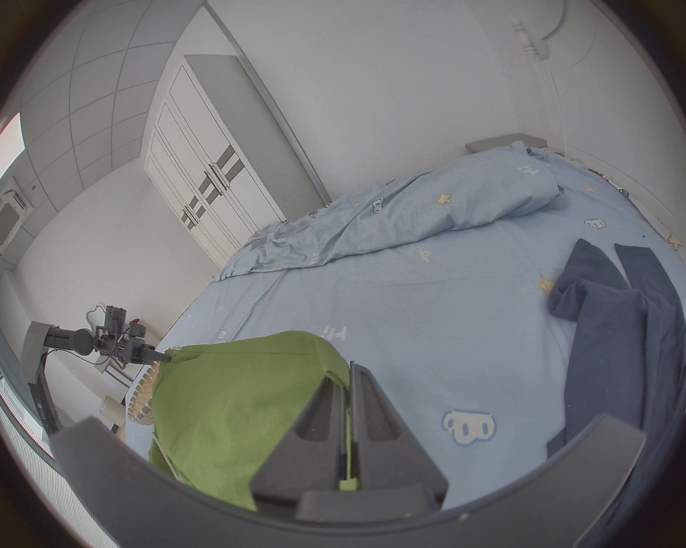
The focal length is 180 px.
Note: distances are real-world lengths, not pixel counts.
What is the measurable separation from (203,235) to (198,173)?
80.5 cm

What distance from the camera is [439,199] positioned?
361 millimetres

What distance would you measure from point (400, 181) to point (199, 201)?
179.5cm

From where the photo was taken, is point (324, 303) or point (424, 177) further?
point (424, 177)

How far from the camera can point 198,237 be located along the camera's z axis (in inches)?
72.75

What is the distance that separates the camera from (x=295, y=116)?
1.142 metres

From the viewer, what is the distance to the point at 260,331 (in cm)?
40.6

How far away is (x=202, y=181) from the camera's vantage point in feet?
3.984

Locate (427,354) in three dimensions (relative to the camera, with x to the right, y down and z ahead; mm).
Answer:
(105, 98, 202)

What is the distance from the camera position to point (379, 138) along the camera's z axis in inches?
43.01

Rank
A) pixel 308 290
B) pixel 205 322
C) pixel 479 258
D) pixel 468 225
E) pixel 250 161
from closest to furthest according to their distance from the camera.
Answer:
pixel 479 258 → pixel 468 225 → pixel 308 290 → pixel 205 322 → pixel 250 161

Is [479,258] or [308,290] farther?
[308,290]

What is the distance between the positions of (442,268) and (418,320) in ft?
0.363

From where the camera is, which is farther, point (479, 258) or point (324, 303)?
point (324, 303)

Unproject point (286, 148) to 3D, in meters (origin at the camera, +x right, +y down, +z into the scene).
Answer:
(-0.443, -1.008, 1.275)

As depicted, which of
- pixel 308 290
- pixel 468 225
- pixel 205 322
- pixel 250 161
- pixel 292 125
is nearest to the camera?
pixel 468 225

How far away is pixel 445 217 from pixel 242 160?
4.086 feet

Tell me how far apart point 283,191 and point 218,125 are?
64.7 cm

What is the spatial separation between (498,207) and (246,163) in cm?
130.8

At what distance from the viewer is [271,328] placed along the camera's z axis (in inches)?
15.47

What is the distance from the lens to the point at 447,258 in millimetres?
304

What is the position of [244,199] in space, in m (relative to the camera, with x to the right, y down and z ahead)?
(-0.718, -0.557, 1.214)

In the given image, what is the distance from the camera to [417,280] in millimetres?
303
